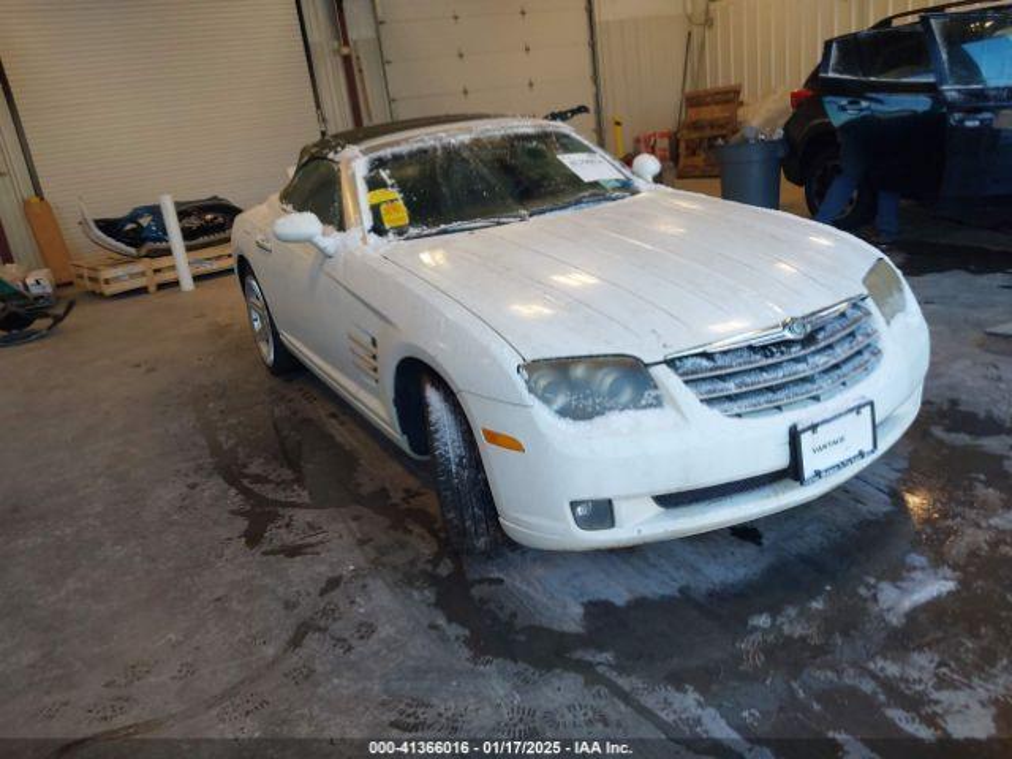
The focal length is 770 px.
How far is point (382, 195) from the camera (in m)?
2.988
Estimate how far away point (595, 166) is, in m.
3.379
